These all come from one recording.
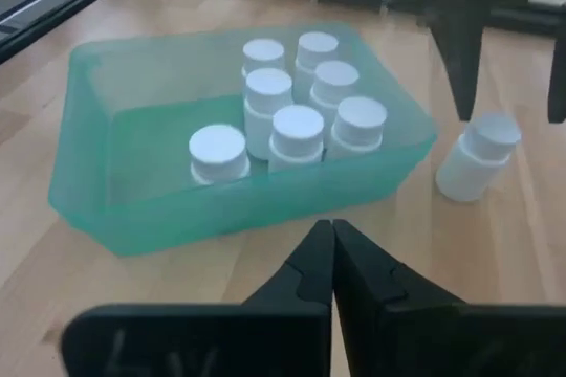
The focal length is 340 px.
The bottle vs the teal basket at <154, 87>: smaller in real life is the bottle.
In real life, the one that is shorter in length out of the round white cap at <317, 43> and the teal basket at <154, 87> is the round white cap.
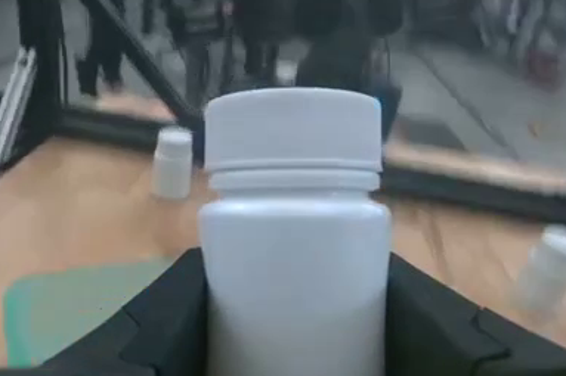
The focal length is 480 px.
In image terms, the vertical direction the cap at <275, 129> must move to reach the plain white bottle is down.
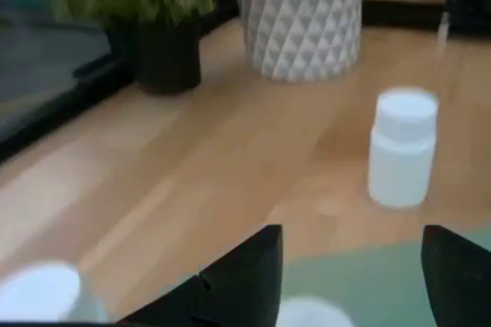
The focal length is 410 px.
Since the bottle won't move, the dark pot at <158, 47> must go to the right in the image to meet it.
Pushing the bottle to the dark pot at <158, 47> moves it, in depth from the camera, farther
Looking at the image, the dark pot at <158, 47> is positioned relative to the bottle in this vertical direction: up.
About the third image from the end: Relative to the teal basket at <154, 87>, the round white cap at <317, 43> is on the right in the image.
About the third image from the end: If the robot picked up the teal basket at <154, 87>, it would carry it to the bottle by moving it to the right in the frame.
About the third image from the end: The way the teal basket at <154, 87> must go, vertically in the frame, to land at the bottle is down.
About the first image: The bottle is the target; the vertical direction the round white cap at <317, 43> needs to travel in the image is down.
